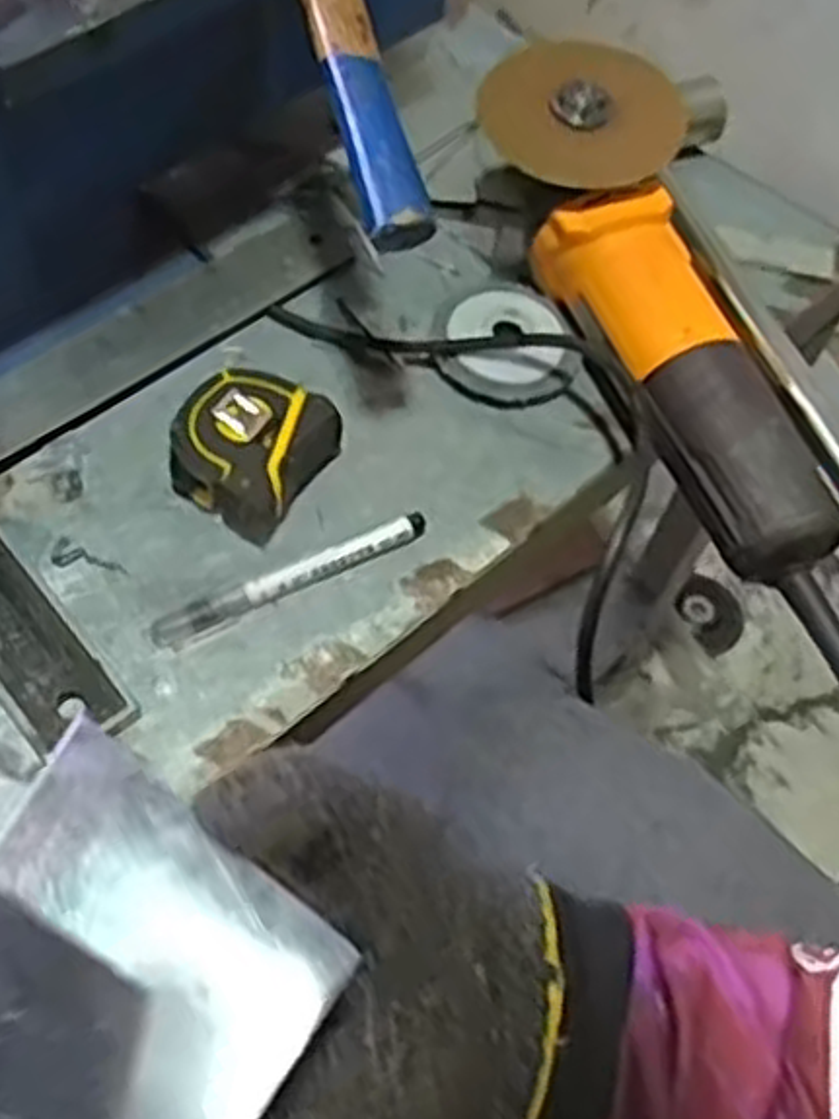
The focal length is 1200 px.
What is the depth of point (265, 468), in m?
0.56
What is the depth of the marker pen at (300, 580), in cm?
54.9
